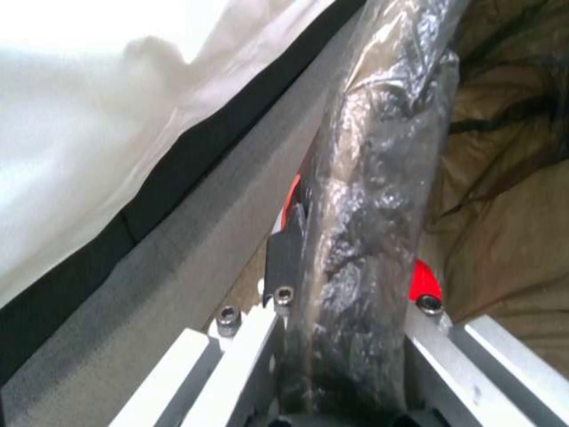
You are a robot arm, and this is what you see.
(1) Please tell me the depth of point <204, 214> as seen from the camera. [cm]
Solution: Somewhere near 35.1 cm.
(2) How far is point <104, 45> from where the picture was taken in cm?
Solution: 13.8 cm.
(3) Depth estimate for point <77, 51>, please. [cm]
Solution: Close to 12.8 cm.
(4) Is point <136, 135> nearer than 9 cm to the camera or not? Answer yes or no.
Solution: no
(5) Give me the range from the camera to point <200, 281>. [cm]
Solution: About 38.4 cm from the camera.
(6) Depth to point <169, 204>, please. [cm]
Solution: The depth is 32.6 cm.
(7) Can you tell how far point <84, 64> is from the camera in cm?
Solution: Somewhere near 13.1 cm.
